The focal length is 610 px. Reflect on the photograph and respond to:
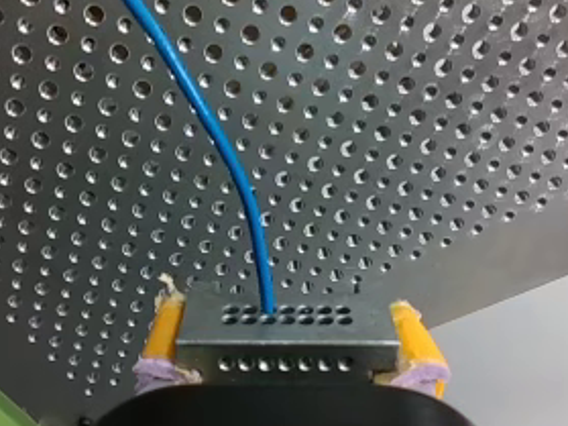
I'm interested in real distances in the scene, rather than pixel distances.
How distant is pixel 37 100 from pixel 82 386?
0.21 m

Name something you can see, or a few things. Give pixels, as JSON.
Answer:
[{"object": "perforated metal connector", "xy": [277, 321]}, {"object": "blue cable", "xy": [206, 119]}]

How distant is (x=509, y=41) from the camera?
31.4 centimetres

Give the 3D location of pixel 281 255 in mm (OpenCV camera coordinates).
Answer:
(-1, 26, 373)

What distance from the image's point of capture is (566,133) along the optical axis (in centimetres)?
34.8

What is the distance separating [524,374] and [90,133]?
356 millimetres

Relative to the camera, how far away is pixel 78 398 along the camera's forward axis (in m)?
0.42

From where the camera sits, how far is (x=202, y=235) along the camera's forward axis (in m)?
0.36

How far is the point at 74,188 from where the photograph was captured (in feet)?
1.09

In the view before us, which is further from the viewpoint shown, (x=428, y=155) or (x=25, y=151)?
(x=428, y=155)

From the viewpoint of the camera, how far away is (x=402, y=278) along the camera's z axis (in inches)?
15.50

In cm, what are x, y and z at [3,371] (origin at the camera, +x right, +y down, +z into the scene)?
(-18.4, 10.4, 40.0)

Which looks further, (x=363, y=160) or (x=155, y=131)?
(x=363, y=160)

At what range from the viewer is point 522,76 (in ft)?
1.07

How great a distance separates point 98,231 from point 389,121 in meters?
0.17

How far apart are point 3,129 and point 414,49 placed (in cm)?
21.0

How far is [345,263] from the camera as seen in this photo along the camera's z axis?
0.38 m

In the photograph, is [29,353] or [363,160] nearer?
[363,160]
